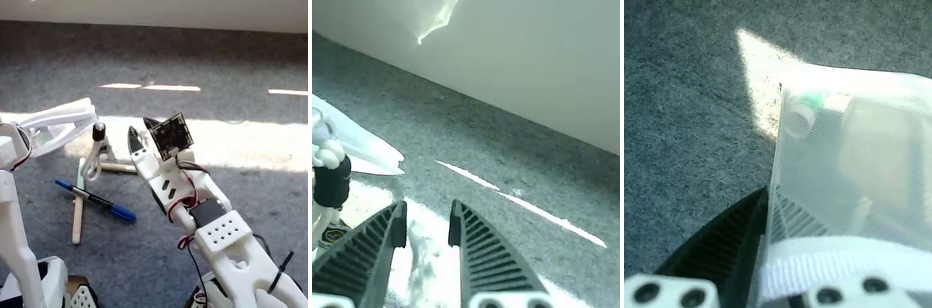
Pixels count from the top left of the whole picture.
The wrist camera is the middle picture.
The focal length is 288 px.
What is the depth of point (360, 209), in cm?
28.8
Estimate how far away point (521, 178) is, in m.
0.341
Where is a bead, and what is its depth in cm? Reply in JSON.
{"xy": [331, 181], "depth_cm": 13.1}
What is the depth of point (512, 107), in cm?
44.1
